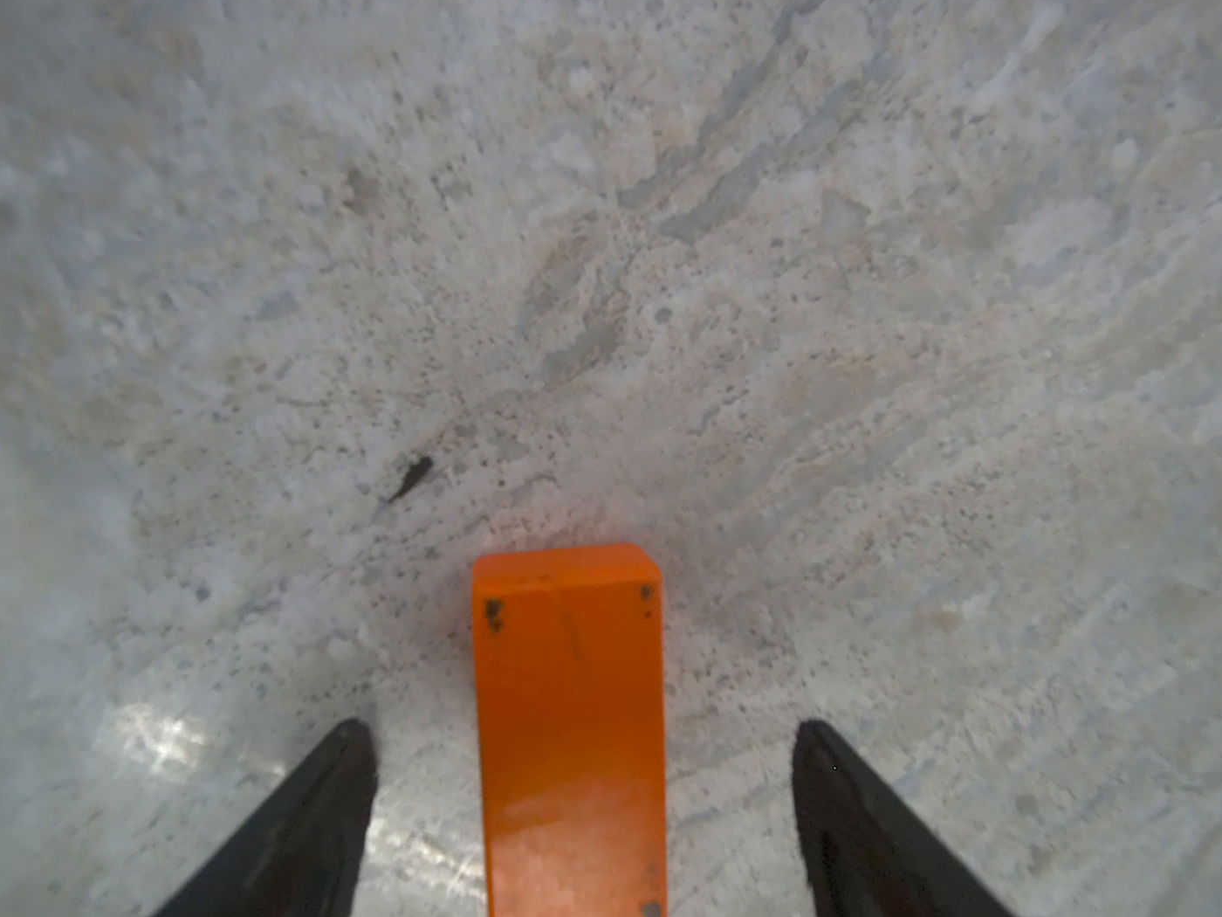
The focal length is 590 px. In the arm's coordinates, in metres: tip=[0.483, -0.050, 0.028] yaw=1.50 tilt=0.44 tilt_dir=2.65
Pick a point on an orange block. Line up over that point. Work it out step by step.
Orange block: pixel (569, 732)
Where the gripper would land: (587, 742)
Offset right in the image ~ -0.003 m
Offset up in the image ~ 0.006 m
Image right, in the arm's axes = (cos(yaw), sin(yaw)) = (cos(1.50), sin(1.50)) = (0.071, 0.997)
Image up, in the arm's axes = (-sin(yaw), cos(yaw)) = (-0.997, 0.071)
Move = offset right * image right + offset up * image up = -0.003 * (0.071, 0.997) + 0.006 * (-0.997, 0.071) = (-0.006, -0.003) m
Goal = tip + move = (0.483, -0.050) + (-0.006, -0.003) = (0.477, -0.053) m
Length of the move = sqrt((-0.006)**2 + (-0.003)**2) = 0.007 m
Lined up before the move (within 0.02 m)? 0.007 < 0.02, so yes
